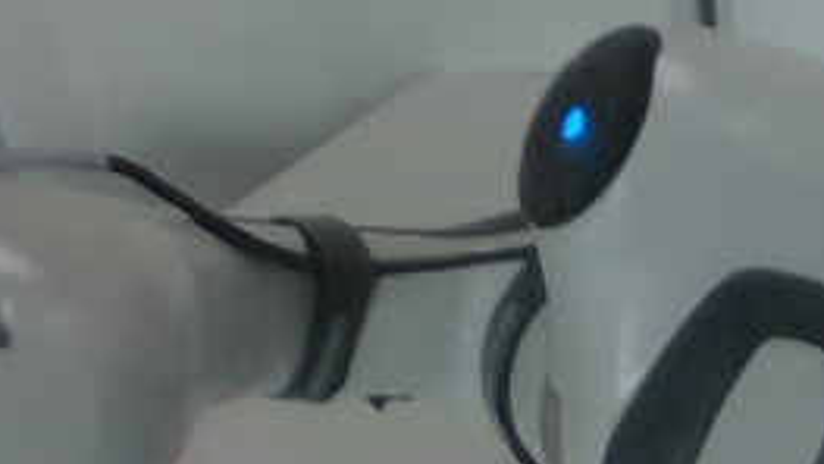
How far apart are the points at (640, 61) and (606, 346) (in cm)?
9.1
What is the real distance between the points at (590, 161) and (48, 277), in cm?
16.8
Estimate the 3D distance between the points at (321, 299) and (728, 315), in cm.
15.1
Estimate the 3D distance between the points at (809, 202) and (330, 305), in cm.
17.6
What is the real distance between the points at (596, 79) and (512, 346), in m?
0.116
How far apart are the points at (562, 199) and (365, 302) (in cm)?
11.0
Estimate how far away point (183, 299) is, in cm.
54.9
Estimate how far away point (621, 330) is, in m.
0.610
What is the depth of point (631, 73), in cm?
58.8
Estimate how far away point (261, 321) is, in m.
0.648
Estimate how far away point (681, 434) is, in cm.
61.3
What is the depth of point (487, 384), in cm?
69.8
